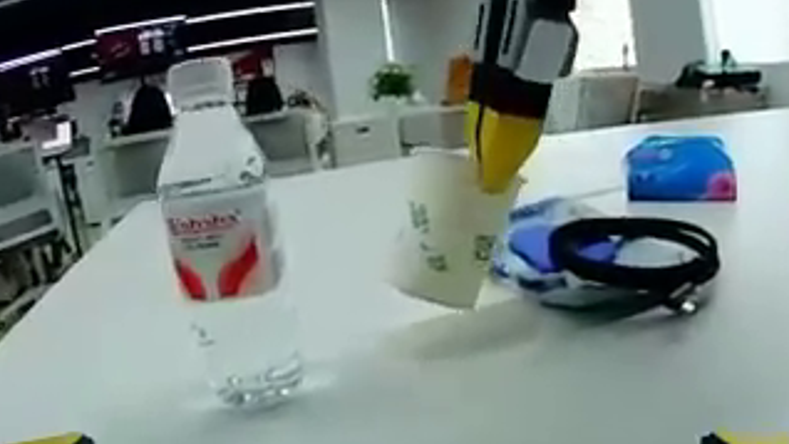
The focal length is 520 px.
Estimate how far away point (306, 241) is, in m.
0.581
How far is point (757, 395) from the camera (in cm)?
20.3
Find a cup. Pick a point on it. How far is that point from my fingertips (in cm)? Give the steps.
Where the fingertips would meet: at (404, 398), depth ≈ 12.4 cm
Cup: at (450, 231), depth ≈ 31.3 cm
Ahead = object depth − fingertip depth = 31.3 − 12.4 = 18.9 cm
Right of the fingertips ≈ 2.4 cm
Down from the fingertips ≈ -3.0 cm
Straight-line distance = √(ahead² + right² + down²) = √(18.9² + 2.4² + (-3.0)²) = 19.3 cm
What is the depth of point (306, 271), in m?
0.477
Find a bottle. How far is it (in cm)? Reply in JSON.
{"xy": [212, 194], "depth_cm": 22.7}
